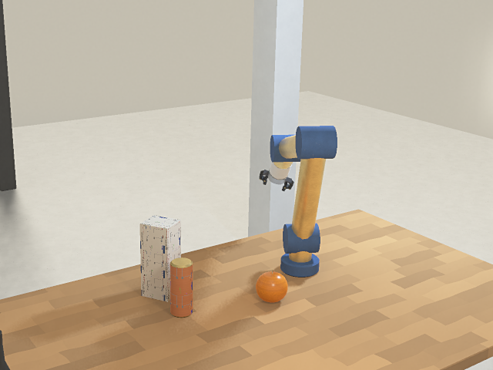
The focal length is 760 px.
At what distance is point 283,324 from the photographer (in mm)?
1757

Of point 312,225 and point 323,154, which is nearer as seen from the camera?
point 323,154

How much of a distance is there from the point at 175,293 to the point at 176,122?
188.76 inches

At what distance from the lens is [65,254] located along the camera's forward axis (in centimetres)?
376.3

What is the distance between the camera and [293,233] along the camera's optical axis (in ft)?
6.504

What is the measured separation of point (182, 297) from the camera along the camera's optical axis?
175.6 centimetres

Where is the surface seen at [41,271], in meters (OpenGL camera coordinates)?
(-0.969, -0.409, -3.568)

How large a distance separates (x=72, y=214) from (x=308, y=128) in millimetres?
2763

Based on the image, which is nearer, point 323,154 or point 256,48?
point 323,154

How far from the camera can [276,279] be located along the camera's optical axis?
1834 mm

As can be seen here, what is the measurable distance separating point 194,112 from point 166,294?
5095 millimetres

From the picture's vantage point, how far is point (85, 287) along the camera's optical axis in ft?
6.284

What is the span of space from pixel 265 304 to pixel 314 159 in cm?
37.3

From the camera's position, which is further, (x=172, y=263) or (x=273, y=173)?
(x=273, y=173)

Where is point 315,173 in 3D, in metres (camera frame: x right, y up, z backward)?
(0.169, 0.029, -1.849)

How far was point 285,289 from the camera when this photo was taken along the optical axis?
1.841 m

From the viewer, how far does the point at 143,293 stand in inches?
73.78

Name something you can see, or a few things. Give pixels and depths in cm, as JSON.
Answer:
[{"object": "can", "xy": [181, 287], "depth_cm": 174.9}]
